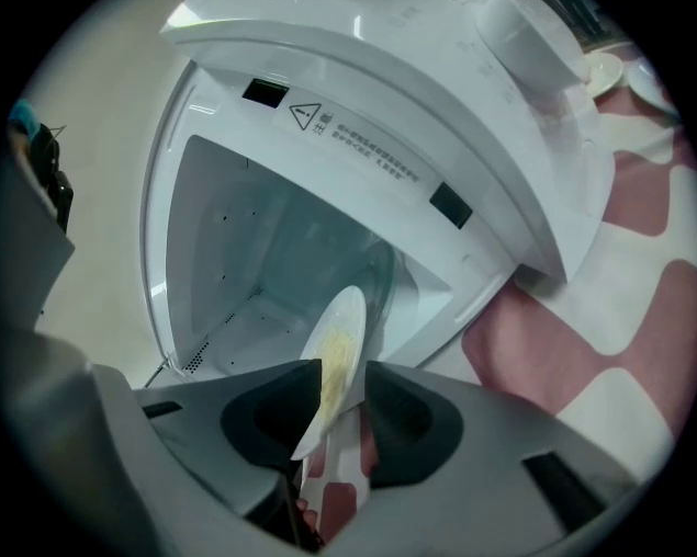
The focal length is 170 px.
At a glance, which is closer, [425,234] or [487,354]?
[425,234]

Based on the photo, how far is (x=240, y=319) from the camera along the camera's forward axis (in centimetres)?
29.1

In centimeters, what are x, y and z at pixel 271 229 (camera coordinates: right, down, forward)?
(-14.0, -8.9, 28.1)

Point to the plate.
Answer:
(339, 331)

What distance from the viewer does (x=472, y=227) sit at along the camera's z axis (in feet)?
0.212

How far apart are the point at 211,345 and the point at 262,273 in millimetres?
177

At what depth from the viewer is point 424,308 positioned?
10.0 centimetres

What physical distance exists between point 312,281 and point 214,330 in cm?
21.3

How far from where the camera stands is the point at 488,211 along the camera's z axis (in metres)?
0.057

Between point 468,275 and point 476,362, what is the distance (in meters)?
0.070

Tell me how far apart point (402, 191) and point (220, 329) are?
1.044 feet

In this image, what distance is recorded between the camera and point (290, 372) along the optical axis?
0.079 meters

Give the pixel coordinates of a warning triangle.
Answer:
(306,114)

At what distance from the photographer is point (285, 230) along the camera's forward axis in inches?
12.42

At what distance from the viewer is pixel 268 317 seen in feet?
1.135

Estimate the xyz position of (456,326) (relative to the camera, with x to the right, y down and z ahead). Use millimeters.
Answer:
(68, 31, 93)

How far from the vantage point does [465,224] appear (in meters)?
0.064

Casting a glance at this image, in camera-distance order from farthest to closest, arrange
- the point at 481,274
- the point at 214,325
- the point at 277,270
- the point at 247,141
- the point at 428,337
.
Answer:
the point at 277,270 > the point at 214,325 > the point at 428,337 > the point at 481,274 > the point at 247,141

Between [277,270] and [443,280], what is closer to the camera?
[443,280]
